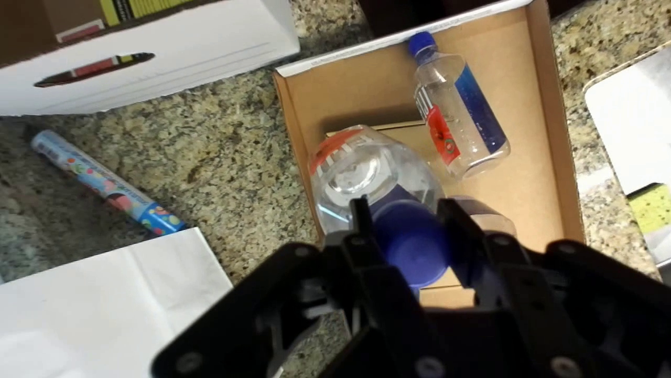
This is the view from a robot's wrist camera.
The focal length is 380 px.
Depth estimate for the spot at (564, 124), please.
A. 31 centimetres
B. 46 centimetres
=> B.
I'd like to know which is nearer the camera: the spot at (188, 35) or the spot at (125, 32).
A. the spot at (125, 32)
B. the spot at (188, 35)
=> A.
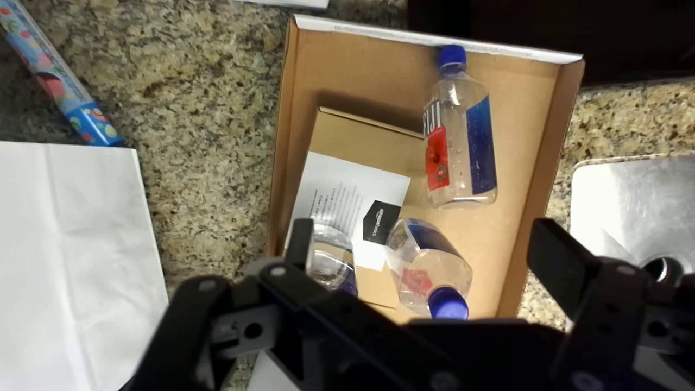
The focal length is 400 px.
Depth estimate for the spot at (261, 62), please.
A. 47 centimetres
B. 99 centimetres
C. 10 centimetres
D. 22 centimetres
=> A.
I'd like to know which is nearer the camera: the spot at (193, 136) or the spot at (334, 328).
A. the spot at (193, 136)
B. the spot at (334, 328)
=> B.
